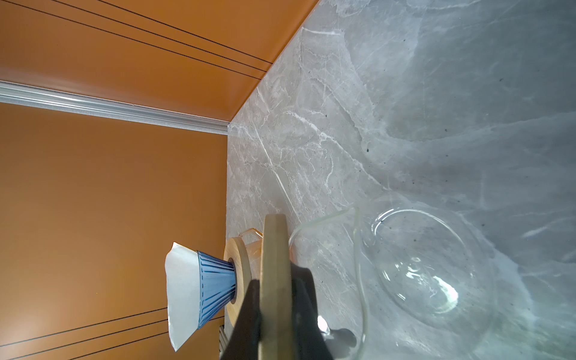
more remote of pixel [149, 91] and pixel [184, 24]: Pixel [149, 91]
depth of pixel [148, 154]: 71.7 centimeters
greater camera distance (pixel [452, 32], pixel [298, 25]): Pixel [298, 25]
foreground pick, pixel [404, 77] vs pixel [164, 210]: Pixel [404, 77]
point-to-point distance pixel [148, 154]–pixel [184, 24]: 47.3 centimeters
